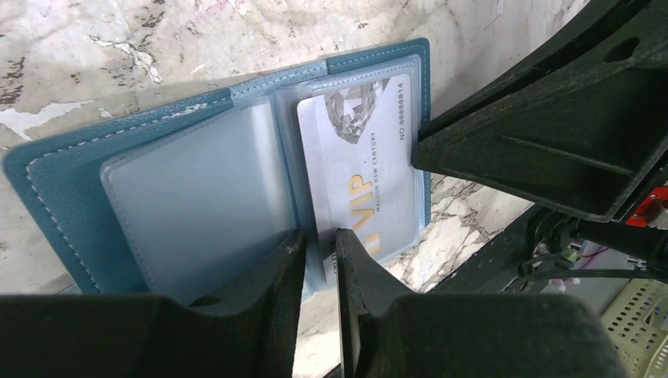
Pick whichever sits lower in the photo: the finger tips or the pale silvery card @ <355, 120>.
the finger tips

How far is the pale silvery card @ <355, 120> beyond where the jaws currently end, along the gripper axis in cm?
3.2 cm

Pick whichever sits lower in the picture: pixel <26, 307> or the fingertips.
pixel <26, 307>

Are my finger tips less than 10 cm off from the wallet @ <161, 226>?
yep

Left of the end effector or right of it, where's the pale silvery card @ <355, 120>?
right

